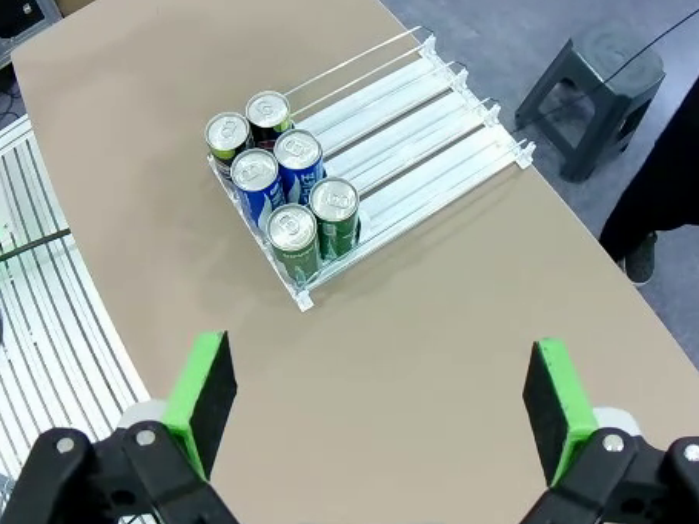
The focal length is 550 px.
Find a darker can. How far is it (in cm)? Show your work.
Position in the image: (268, 111)
Endpoints: (250, 125), (288, 114)
Apparent size = sqrt((288 - 250)^2 + (125 - 114)^2) = 40 px
Actual size ≈ 4.7 cm
Distance = focal length * actual size / apparent size = 550 * 4.7 / 40 = 64.6 cm
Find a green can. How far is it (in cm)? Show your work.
Position in the image: (291, 228)
Endpoints: (274, 251), (316, 237)
Apparent size = sqrt((316 - 274)^2 + (251 - 237)^2) = 44 px
Actual size ≈ 4.5 cm
Distance = focal length * actual size / apparent size = 550 * 4.5 / 44 = 56.2 cm
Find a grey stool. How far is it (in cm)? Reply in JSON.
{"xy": [595, 54], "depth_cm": 147.7}
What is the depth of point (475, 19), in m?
2.050
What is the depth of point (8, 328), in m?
0.754
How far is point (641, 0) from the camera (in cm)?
218.1
